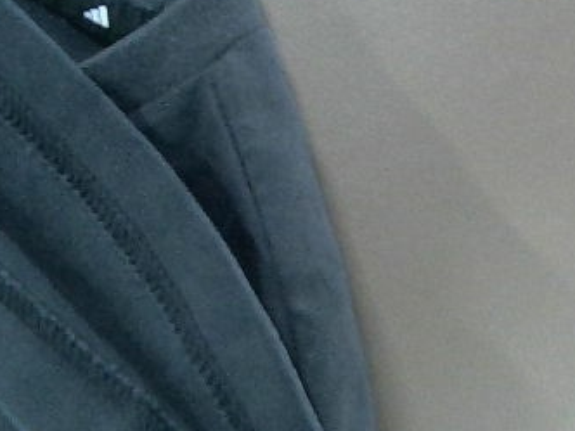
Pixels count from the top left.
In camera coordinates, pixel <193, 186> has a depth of 7.5 inches.
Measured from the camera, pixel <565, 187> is 7.5 inches away.
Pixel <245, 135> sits 7.4 inches from the camera.
